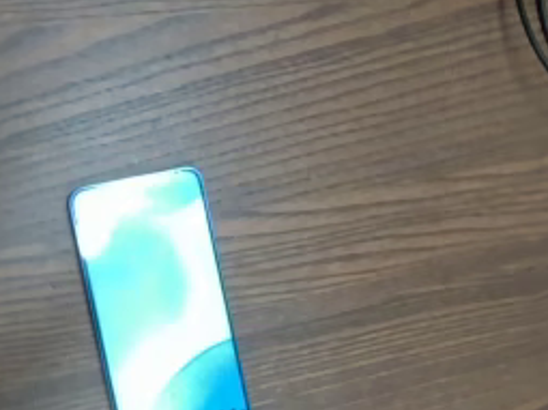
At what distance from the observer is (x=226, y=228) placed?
1.355 ft

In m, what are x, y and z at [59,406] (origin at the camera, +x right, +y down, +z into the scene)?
(-0.117, 0.109, 0.373)

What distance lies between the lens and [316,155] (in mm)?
437

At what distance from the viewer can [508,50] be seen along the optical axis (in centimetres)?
49.6

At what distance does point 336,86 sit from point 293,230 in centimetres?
9.6

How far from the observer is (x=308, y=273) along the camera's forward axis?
431 mm

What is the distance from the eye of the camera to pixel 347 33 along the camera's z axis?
0.449m

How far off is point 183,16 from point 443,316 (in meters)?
0.254

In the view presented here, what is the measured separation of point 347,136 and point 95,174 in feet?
0.523

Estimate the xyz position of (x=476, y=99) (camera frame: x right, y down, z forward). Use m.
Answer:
(0.137, -0.072, 0.484)

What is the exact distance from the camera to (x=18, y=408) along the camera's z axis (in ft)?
1.199

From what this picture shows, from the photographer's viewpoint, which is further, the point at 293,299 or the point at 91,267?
the point at 293,299

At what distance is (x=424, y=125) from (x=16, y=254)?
269mm

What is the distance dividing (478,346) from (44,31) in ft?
1.112

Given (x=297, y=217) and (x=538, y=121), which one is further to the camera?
(x=538, y=121)

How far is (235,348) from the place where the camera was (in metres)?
0.403

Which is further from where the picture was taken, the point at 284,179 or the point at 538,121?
the point at 538,121

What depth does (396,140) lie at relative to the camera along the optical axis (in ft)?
1.505

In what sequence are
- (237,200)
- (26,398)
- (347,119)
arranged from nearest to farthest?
1. (26,398)
2. (237,200)
3. (347,119)

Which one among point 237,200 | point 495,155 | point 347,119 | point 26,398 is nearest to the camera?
point 26,398

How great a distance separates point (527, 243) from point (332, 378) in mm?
173

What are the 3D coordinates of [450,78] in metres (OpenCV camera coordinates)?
(0.118, -0.086, 0.477)

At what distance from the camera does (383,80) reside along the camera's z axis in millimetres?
458
